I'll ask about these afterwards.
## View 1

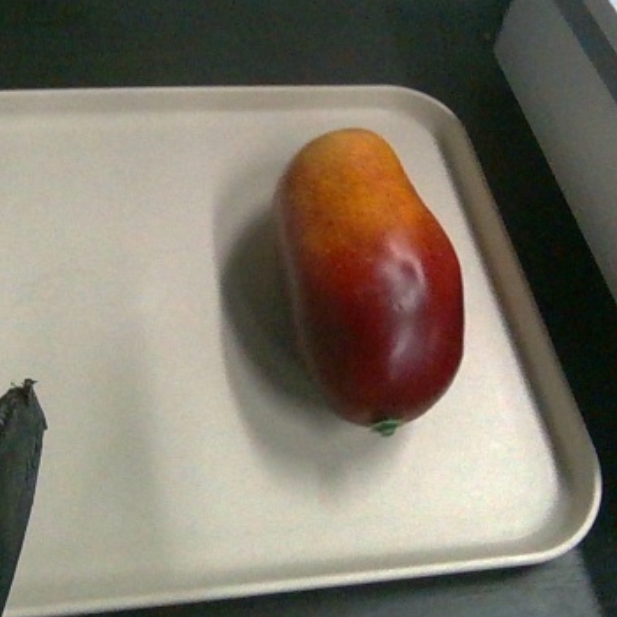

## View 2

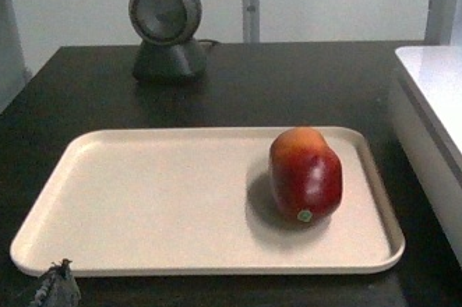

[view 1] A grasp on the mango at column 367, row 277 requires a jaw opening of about 5.7 cm.
